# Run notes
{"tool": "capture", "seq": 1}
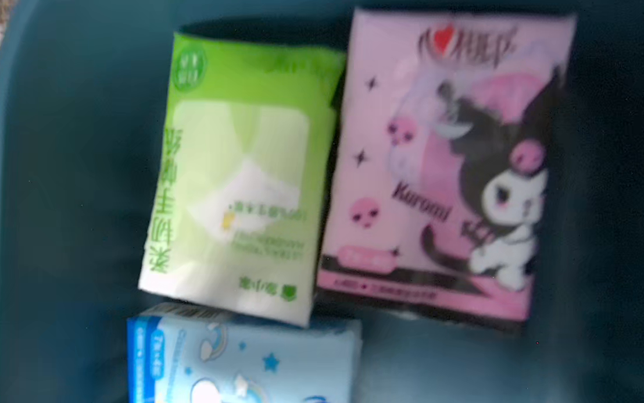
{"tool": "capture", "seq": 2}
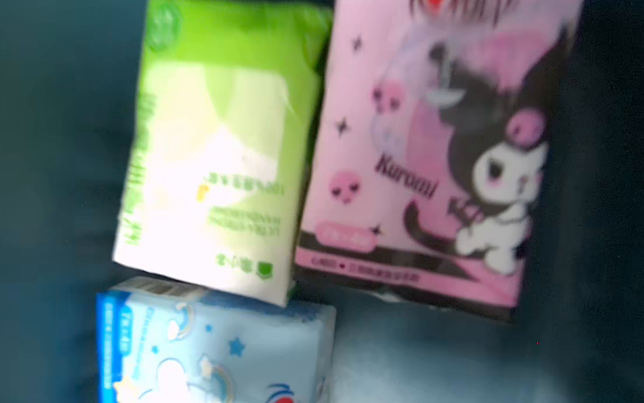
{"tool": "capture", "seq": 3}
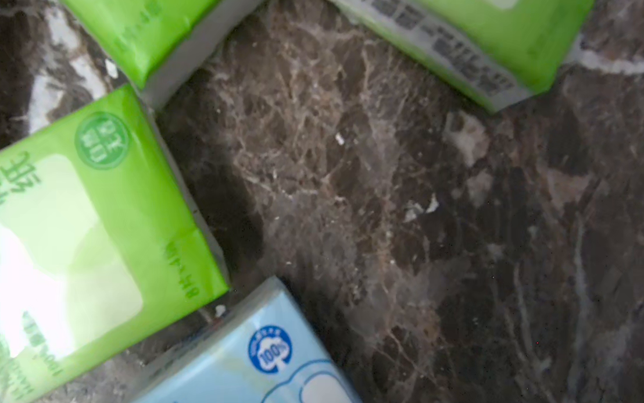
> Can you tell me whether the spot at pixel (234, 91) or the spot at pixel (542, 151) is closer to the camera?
spot at pixel (234, 91)
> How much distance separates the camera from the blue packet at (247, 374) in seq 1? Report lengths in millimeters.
110
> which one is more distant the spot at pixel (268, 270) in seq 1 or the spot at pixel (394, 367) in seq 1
spot at pixel (394, 367) in seq 1
